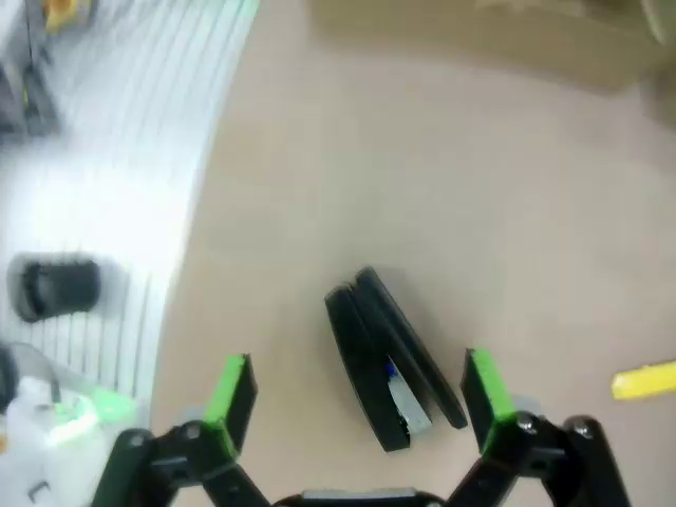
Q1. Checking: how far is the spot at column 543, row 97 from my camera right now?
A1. 233 millimetres.

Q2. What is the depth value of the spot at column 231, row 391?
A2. 113 millimetres.

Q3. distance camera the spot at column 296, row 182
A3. 252 millimetres.

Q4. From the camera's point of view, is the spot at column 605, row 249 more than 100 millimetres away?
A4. Yes.

